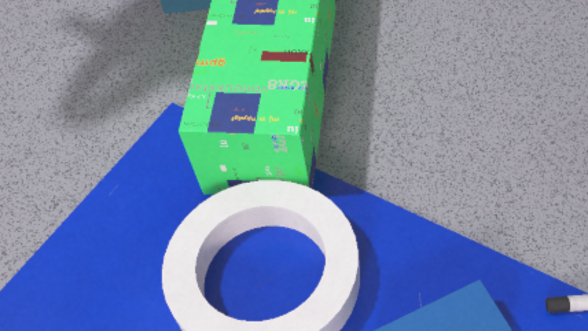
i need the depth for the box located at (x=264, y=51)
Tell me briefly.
Around 50.6cm.
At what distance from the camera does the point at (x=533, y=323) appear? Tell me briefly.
About 45.2cm.
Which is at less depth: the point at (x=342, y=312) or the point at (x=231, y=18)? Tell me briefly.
The point at (x=342, y=312) sits closer.
